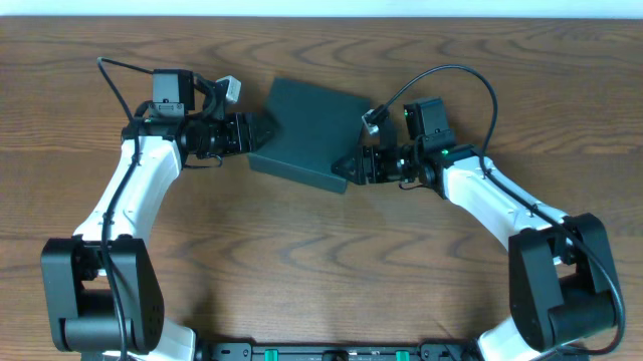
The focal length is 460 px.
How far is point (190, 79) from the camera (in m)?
0.681
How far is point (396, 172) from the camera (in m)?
0.757
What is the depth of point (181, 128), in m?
0.612
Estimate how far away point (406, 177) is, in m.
0.758
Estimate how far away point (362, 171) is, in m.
0.763
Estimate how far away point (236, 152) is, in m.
0.738
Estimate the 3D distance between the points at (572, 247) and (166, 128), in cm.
50.0
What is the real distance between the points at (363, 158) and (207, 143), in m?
0.252
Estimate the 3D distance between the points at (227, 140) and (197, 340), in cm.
31.4
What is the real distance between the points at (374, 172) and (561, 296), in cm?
35.9
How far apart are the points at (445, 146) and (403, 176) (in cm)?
9.4
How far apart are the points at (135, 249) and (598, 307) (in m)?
0.455
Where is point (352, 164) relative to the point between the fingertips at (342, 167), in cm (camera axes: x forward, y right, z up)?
2.1, 2.0, 0.6
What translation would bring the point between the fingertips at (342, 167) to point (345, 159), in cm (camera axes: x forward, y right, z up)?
-5.2, 0.3, 1.3
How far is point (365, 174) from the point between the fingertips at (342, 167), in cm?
8.2
